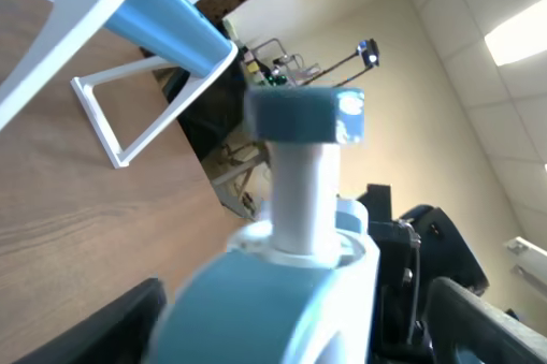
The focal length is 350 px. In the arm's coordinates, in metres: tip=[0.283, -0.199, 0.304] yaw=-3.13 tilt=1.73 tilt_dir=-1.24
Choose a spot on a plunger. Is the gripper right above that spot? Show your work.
Plunger: at (296, 118)
Where the gripper would land: left of the picture
Error right in the picture ≈ -0.041 m, ignoring height (the point only appears right of the landing spot because of the viewpoint)
Error up in the picture ≈ -0.034 m
Picture right, in the arm's axes = (cos(yaw), sin(yaw)) = (cos(-3.13), sin(-3.13)) = (-1.000, -0.012)
Picture up, in the arm's axes = (-sin(yaw), cos(yaw)) = (0.012, -1.000)
Move = error right × picture right + error up × picture up = -0.041 × (-1.000, -0.012) + (-0.034) × (0.012, -1.000) = (0.041, 0.034) m
Goal = tip + move = (0.283, -0.199) + (0.041, 0.034) = (0.324, -0.165) m
Length of the move = √(0.041² + 0.034²) = 0.053 m
Lined up (within 0.02 m)? 0.053 ≥ 0.02, so no
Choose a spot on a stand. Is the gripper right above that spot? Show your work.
Stand: at (168, 31)
Where the gripper would land: left of the picture
Error right in the picture ≈ -0.221 m, ignoring height (the point only appears right of the landing spot because of the viewpoint)
Error up in the picture ≈ 0.320 m
Picture right, in the arm's axes = (cos(yaw), sin(yaw)) = (cos(-3.13), sin(-3.13)) = (-1.000, -0.012)
Picture up, in the arm's axes = (-sin(yaw), cos(yaw)) = (0.012, -1.000)
Move = error right × picture right + error up × picture up = -0.221 × (-1.000, -0.012) + 0.320 × (0.012, -1.000) = (0.225, -0.317) m
Goal = tip + move = (0.283, -0.199) + (0.225, -0.317) = (0.508, -0.516) m
Length of the move = √(0.225² + (-0.317)²) = 0.389 m
Lined up (within 0.02 m)? 0.389 ≥ 0.02, so no
